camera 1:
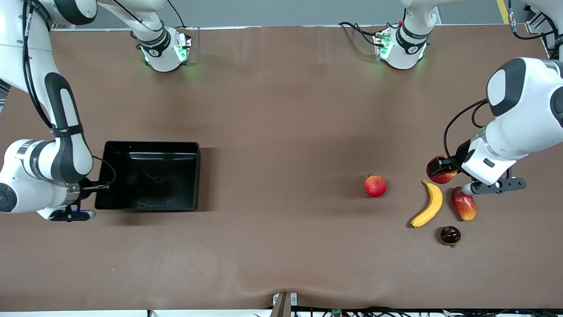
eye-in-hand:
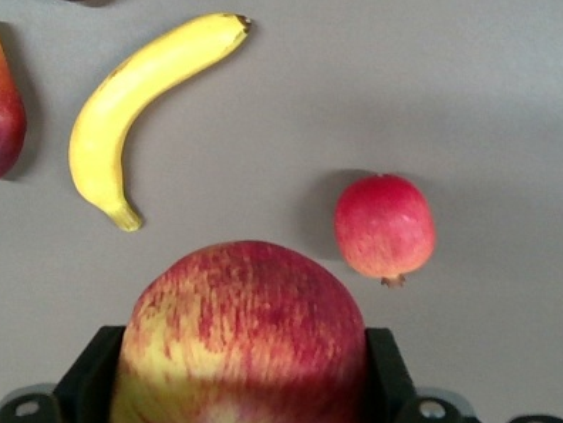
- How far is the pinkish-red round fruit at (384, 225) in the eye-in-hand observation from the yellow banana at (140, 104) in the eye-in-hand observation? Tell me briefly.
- Estimated: 0.198 m.
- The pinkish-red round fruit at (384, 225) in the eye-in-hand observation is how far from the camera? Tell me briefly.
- Somewhere near 0.391 m.
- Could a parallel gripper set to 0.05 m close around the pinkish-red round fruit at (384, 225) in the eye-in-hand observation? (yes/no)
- No
